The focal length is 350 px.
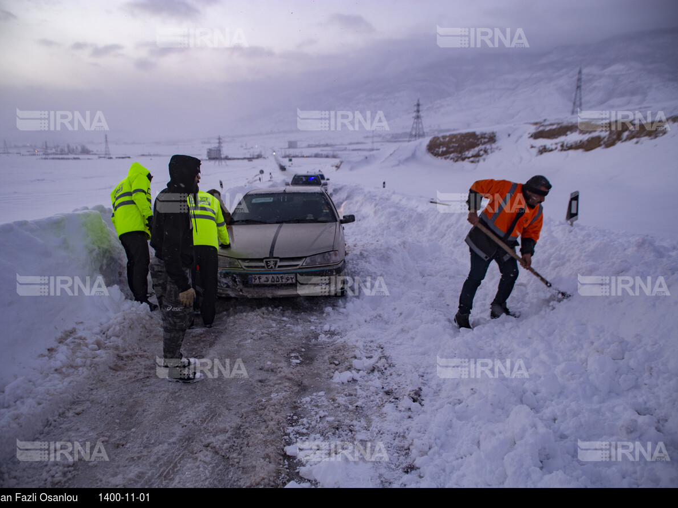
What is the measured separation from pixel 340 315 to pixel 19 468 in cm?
324

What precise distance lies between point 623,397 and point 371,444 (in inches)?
76.9

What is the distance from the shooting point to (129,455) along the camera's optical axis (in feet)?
7.60

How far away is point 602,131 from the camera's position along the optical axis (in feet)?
58.9

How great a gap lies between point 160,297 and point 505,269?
3.71m

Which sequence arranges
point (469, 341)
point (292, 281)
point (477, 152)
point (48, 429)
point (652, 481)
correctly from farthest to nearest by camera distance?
point (477, 152) > point (292, 281) > point (469, 341) > point (48, 429) > point (652, 481)

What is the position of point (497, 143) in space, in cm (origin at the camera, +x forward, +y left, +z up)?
(2684, -1216, 847)

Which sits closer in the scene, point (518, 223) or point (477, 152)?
point (518, 223)

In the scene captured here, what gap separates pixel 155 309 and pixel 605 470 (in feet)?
15.1

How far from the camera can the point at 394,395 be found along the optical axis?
9.86 feet

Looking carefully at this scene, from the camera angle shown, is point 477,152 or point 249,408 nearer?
point 249,408

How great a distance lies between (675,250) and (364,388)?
153 inches

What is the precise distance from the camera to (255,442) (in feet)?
7.99

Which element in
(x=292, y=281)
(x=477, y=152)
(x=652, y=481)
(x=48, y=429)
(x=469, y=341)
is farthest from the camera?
(x=477, y=152)

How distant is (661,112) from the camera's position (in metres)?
16.3

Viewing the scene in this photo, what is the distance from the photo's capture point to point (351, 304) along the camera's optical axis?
4907 mm

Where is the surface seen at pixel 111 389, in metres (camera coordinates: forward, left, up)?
(3.00, 1.96, -1.17)

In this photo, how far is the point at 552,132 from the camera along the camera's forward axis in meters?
22.7

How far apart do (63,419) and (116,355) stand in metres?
0.86

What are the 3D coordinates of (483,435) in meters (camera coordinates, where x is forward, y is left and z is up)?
(2.36, -0.97, -1.22)

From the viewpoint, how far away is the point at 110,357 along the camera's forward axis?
338 cm

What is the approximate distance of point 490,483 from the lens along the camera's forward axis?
6.80ft

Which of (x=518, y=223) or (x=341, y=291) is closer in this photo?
(x=518, y=223)
